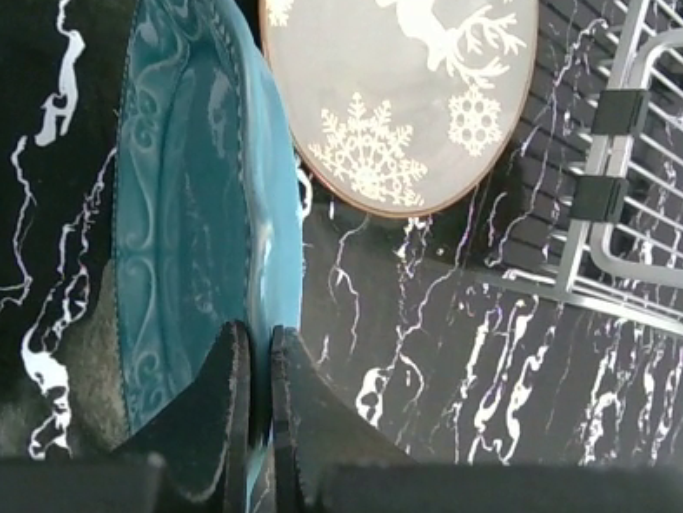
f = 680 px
Which one is less deep in the scene, the spot at (624, 68) or the spot at (555, 211)?
Answer:
the spot at (624, 68)
The spot at (520, 426) to the spot at (327, 261), how far? No need to be exact. Don't use digits.
Answer:
eleven inches
How far apart are the spot at (72, 169) and the spot at (225, 423) in real space, point to point? No need to be exact. Don't use digits.
Answer:
nine inches
Which is farther out, the spot at (72, 169) or the spot at (520, 426)?
Answer:
the spot at (520, 426)
Range to the spot at (572, 110)? No need to be exact. Don't use digits.
Answer:
twenty-one inches
what is distance between the spot at (572, 110) and the spot at (555, 211)
No need to be exact. Don't use digits.
Answer:
three inches
Please report the distance between the lens and the spot at (327, 261). No need to be exact. Don't use digits.
Answer:
sixteen inches
